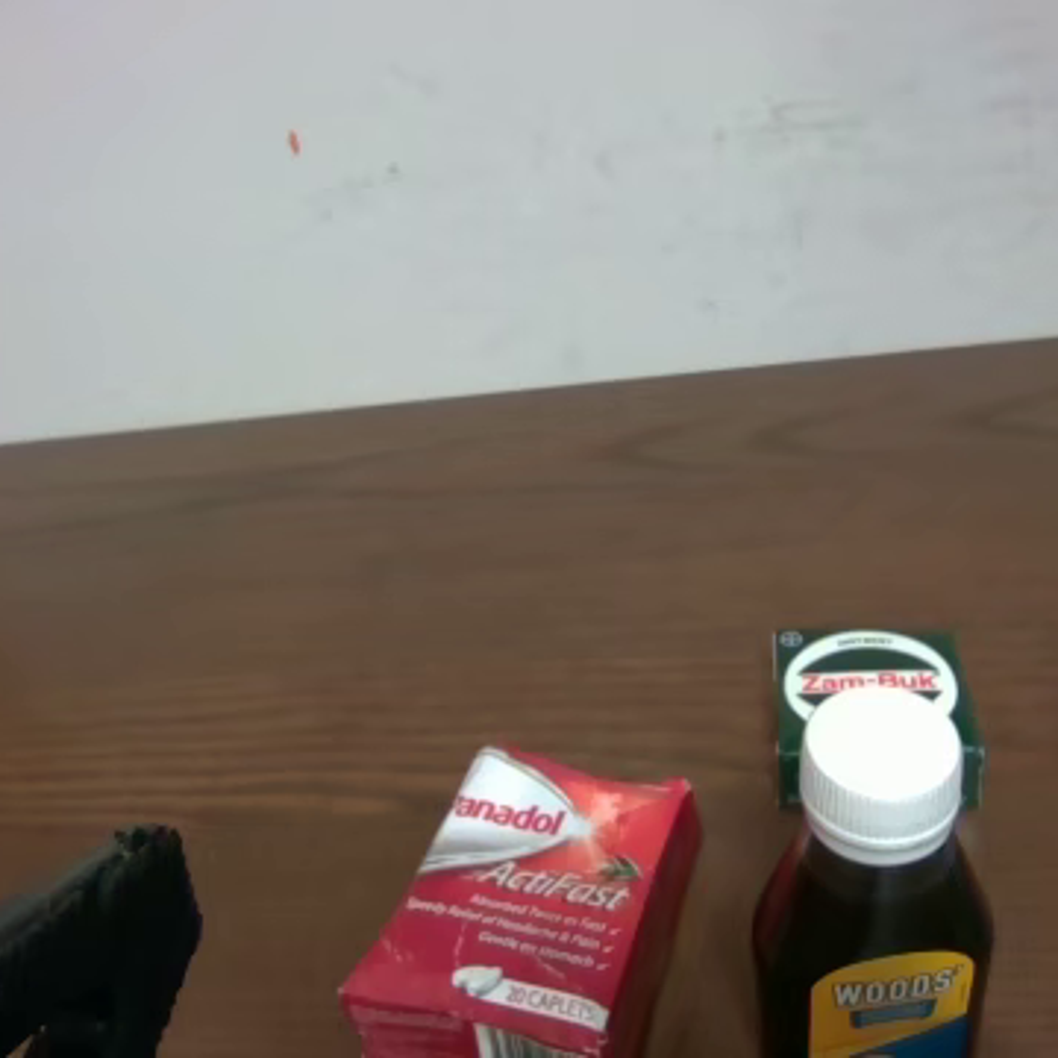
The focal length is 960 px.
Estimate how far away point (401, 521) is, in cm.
50.0
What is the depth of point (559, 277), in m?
0.581
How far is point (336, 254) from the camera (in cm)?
57.7
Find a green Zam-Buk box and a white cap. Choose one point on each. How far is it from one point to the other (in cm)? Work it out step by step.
Green Zam-Buk box: at (827, 662), depth ≈ 32.8 cm
White cap: at (880, 777), depth ≈ 17.5 cm
Offset in the image plane ≈ 2.3 cm
Depth offset = 32.8 − 17.5 = 15.3 cm
Distance = √(offset in the image plane² + depth offset²) = √(2.3² + 15.3²) = 15.5 cm
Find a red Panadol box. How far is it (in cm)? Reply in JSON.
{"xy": [512, 968], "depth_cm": 23.4}
